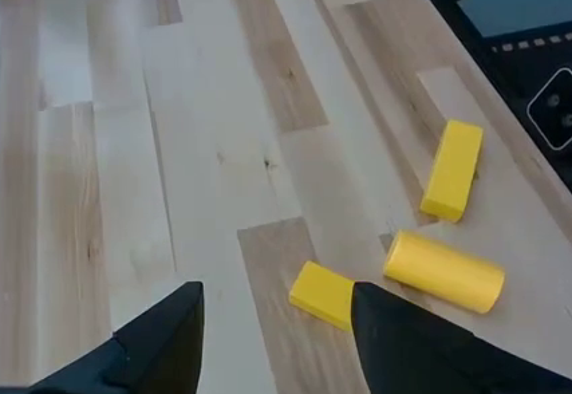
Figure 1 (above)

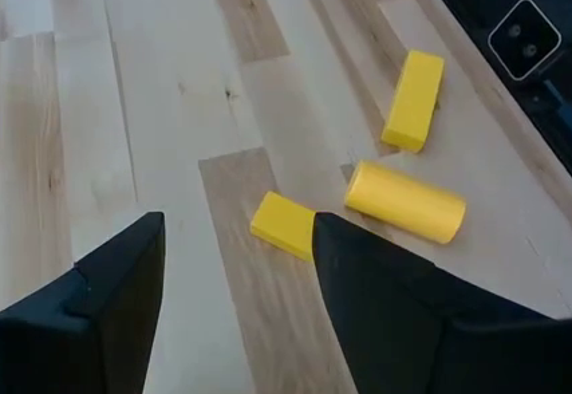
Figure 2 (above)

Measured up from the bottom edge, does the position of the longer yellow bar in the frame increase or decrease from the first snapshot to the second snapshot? increase
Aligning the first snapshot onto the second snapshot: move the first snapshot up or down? up
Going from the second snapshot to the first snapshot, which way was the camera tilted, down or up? up
